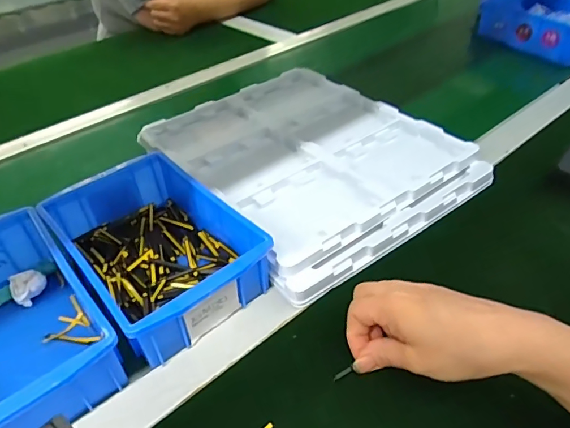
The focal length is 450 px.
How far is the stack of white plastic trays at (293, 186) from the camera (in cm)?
55.7
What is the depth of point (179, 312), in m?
0.389
